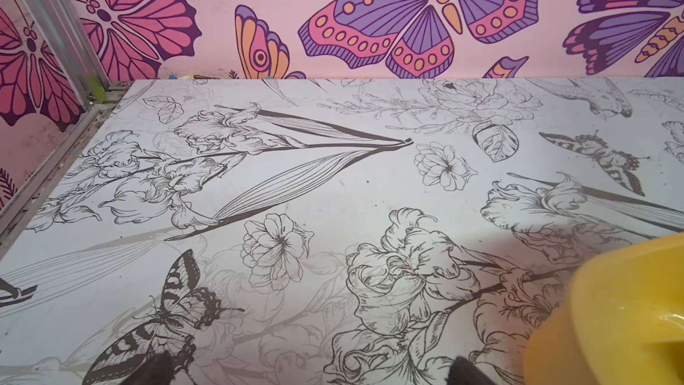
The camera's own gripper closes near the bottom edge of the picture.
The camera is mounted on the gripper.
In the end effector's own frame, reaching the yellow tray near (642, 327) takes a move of 20.4 cm to the right, 5.4 cm down and 6.7 cm forward.
